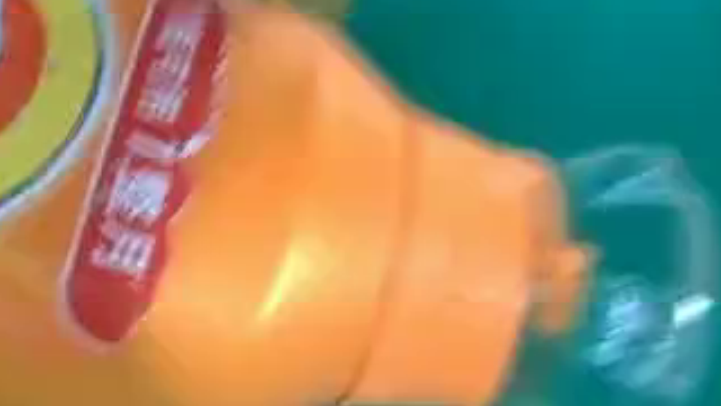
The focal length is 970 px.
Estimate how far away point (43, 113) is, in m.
0.154
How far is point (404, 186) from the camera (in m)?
0.159
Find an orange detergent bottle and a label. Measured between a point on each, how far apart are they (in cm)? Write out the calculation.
Orange detergent bottle: at (30, 177), depth ≈ 15.2 cm
Label: at (170, 98), depth ≈ 15.7 cm
Offset in the image plane ≈ 2.5 cm
Depth offset = 15.7 - 15.2 = 0.5 cm
Total distance = √(offset in the image plane² + depth offset²) = √(2.5² + 0.5²) = 2.5 cm
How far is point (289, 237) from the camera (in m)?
0.151
